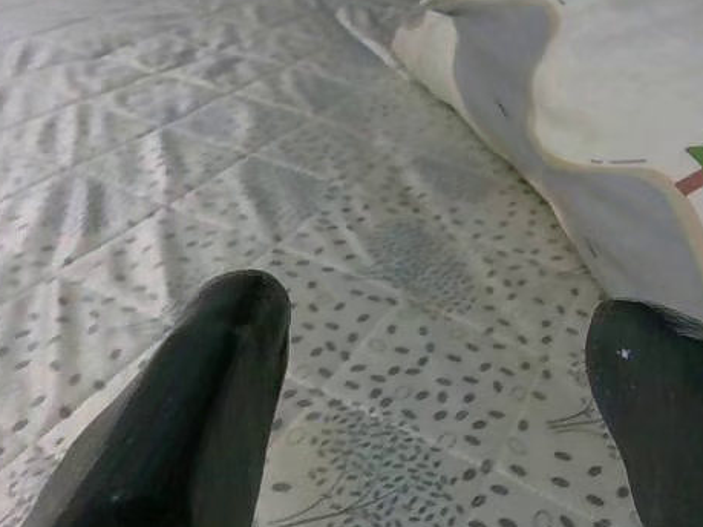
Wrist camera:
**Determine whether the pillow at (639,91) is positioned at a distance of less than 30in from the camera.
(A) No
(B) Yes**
B

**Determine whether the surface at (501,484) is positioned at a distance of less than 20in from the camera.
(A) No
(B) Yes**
B

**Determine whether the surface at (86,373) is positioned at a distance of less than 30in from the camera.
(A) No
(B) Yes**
B

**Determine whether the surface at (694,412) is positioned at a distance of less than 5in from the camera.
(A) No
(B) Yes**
B

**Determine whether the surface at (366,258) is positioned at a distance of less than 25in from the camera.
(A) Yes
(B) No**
A

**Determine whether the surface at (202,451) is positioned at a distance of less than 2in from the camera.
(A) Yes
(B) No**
B

